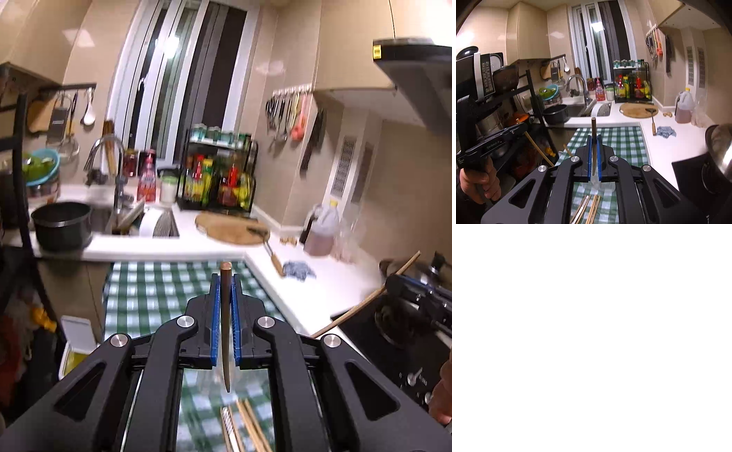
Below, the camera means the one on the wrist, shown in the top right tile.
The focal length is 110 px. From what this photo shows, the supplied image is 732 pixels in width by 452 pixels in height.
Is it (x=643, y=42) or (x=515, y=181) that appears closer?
(x=515, y=181)

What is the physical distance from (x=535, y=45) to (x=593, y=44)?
0.700 meters

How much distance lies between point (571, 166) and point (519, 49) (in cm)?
111.7

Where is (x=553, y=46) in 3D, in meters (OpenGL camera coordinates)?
(-0.537, 0.878, -1.119)

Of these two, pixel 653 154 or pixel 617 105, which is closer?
pixel 653 154

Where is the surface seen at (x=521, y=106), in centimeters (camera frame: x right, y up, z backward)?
(-73.9, 6.3, -90.0)

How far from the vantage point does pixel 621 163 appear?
0.073 m

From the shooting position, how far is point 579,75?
3.447 feet

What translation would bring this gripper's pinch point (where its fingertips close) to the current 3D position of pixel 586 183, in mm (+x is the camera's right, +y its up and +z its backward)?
(-31, -245, -220)

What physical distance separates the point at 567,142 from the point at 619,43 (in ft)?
4.066

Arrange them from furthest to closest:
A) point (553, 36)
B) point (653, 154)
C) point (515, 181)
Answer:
point (553, 36) → point (515, 181) → point (653, 154)

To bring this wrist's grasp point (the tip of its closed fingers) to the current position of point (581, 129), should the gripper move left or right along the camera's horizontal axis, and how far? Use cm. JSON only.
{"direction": "left", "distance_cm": 9.9}

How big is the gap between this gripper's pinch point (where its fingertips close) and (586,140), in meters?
0.573

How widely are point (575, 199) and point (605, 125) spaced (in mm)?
547

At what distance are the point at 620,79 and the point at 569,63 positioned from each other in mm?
657

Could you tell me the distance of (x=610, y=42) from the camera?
1.075 meters

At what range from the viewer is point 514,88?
61.9 cm

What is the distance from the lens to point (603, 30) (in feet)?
3.326

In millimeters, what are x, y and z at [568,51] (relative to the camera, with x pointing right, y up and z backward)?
(-314, 757, -1133)

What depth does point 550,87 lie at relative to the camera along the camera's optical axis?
1.323m

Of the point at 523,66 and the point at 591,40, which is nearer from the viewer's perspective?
the point at 523,66

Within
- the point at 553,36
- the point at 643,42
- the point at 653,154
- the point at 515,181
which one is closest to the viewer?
the point at 653,154

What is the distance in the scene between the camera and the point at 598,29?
1025 millimetres

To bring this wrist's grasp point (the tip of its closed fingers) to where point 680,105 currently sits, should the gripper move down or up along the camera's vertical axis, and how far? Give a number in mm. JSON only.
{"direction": "up", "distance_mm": 85}

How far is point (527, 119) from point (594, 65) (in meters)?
1.001

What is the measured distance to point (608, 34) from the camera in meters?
1.028

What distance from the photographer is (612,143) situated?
2.026 ft
